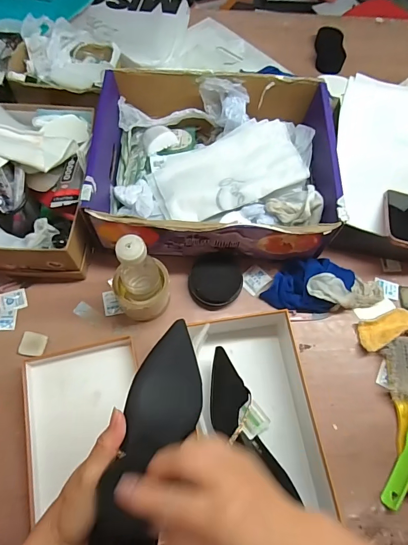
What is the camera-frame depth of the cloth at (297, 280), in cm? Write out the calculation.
Opposite edges: (259, 297), (355, 277)
Real size parallel to the image plane ≈ 17.2 cm
Size in the image = √((355 − 259)² + (297 − 277)²) = 98 px
Focal length ≈ 370 px
Depth = focal length × real size ÷ size in the image = 370 × 17.2 ÷ 98 = 64.9 cm
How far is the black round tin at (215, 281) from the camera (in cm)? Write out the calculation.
Opposite edges: (215, 253), (215, 310)
Real size parallel to the image plane ≈ 10.0 cm
Size in the image = 310 − 253 = 57 px
Depth = focal length × real size ÷ size in the image = 370 × 10.0 ÷ 57 = 64.9 cm
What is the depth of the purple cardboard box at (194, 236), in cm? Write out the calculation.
Opposite edges: (86, 167), (339, 169)
Real size parallel to the image plane ≈ 46.0 cm
Size in the image = √((339 − 86)² + (169 − 167)²) = 253 px
Depth = focal length × real size ÷ size in the image = 370 × 46.0 ÷ 253 = 67.3 cm
